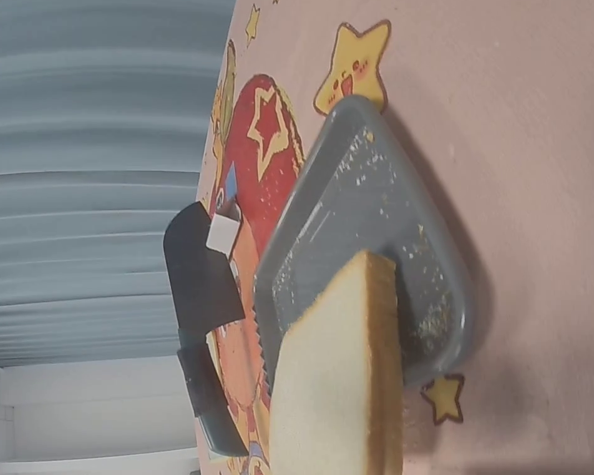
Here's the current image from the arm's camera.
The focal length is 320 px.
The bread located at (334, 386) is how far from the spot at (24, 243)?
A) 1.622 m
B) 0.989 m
A
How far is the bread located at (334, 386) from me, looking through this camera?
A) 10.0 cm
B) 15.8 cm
A
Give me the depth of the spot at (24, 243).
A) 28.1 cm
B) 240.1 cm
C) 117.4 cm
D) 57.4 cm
C
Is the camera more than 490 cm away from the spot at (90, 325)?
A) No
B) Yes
A
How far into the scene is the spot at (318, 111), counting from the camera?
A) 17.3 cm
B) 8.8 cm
A
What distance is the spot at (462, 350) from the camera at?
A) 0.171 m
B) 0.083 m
B
